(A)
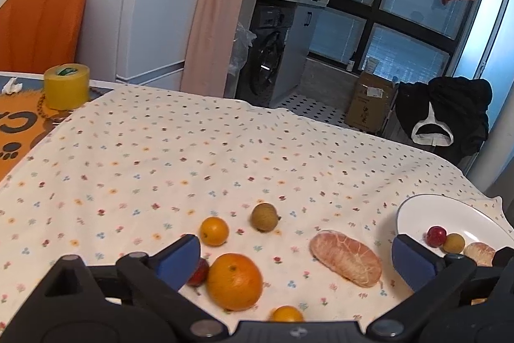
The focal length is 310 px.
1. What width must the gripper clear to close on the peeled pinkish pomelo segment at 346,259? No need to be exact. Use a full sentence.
The span of the peeled pinkish pomelo segment at 346,259 from edge to edge is 4 cm.
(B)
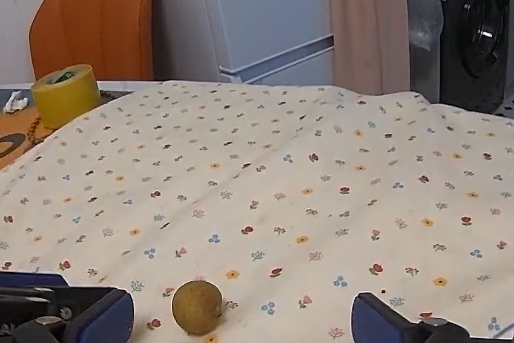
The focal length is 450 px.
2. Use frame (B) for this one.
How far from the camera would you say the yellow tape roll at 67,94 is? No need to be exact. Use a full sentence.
The yellow tape roll at 67,94 appears at a camera distance of 48 cm.
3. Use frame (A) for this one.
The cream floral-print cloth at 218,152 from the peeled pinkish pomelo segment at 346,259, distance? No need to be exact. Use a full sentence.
Between the cream floral-print cloth at 218,152 and the peeled pinkish pomelo segment at 346,259, the distance is 21 cm.
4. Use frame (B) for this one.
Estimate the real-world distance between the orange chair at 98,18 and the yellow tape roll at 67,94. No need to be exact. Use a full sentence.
As the crow flies, the orange chair at 98,18 to the yellow tape roll at 67,94 is 71 cm.
